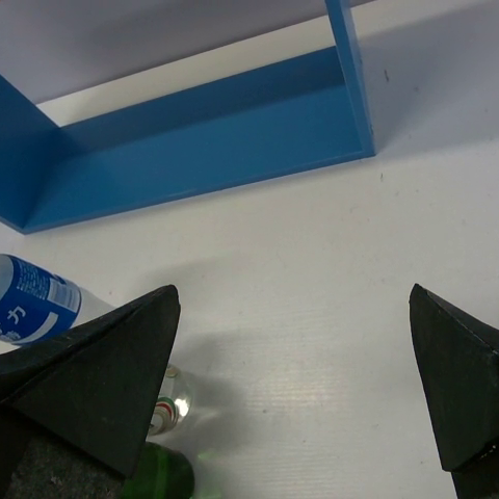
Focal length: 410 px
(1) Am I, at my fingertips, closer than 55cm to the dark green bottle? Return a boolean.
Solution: True
